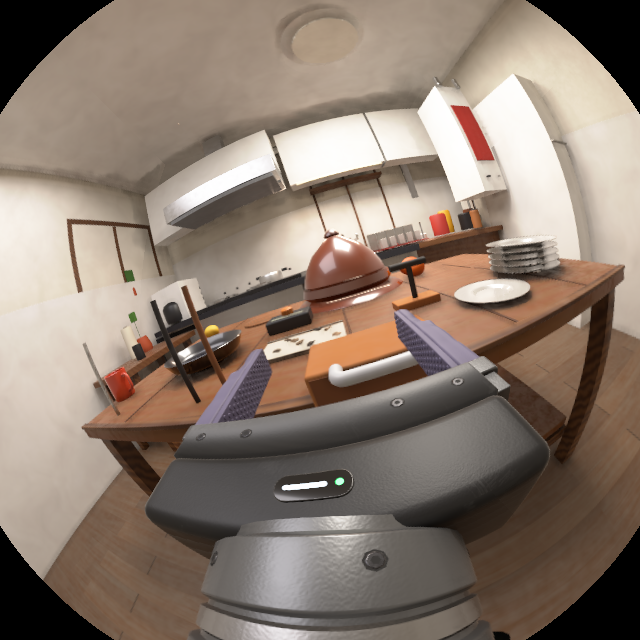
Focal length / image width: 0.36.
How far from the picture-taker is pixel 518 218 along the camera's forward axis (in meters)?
1.469

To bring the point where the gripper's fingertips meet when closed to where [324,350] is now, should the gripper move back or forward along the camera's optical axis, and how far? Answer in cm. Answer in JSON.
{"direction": "forward", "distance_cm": 14.0}

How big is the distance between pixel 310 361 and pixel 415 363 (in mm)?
140

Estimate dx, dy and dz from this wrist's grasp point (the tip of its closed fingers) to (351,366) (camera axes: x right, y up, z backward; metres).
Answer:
(0.027, -0.033, -0.071)

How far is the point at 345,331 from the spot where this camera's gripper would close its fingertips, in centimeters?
34.8

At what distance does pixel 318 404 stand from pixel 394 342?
0.121m

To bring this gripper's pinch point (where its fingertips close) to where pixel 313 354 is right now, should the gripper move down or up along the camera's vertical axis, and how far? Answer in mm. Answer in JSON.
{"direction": "down", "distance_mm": 29}

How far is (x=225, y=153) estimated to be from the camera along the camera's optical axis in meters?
1.978

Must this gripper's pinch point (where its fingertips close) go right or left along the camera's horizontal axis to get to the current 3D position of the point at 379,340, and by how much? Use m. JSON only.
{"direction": "right", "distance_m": 0.070}

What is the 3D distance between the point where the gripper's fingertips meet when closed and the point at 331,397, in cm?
10.9

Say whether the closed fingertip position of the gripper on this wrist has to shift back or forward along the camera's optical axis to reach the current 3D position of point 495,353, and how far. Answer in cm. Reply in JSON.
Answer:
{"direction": "forward", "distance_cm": 9.0}

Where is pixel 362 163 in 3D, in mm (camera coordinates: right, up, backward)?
(485, 1786, -2167)

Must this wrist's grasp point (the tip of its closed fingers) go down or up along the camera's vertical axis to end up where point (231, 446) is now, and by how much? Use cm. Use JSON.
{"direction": "down", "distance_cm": 2.2}

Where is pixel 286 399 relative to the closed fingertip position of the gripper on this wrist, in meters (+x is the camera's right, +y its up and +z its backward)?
(-0.059, -0.101, -0.146)

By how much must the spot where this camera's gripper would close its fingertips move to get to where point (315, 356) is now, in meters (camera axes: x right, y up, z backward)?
(-0.015, -0.031, -0.129)

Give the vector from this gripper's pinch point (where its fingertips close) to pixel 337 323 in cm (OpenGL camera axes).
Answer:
(4.0, 1.0, -45.6)

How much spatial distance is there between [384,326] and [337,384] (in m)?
0.148

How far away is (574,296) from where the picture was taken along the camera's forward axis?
0.808 ft

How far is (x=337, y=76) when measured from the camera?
143.8 cm

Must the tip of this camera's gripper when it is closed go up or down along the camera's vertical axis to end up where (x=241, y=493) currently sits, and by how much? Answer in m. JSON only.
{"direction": "down", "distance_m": 0.024}
